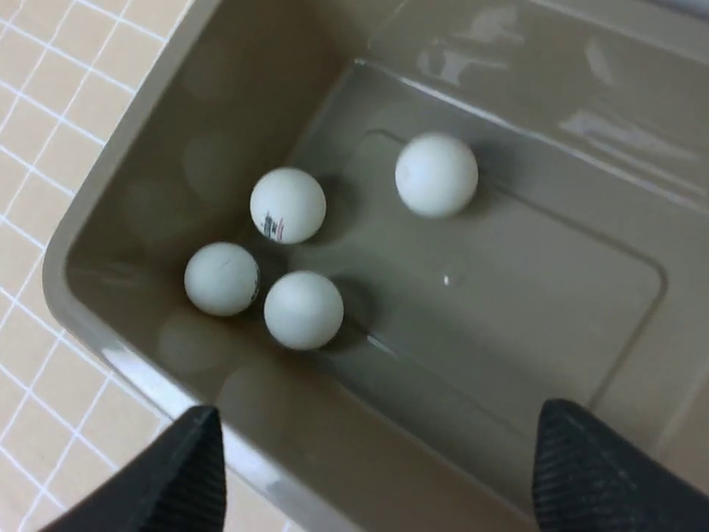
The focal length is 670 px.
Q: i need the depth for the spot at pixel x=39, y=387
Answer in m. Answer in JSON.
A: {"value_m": 0.420}
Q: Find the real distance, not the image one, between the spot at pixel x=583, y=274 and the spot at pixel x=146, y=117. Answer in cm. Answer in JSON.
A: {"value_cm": 21.0}
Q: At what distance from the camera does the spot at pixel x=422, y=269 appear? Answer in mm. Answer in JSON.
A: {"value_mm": 338}
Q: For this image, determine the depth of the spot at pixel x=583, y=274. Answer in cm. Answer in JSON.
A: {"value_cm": 30.4}
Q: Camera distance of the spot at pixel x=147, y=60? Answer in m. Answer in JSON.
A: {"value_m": 0.443}
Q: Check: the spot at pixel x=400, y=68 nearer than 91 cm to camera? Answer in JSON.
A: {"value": true}
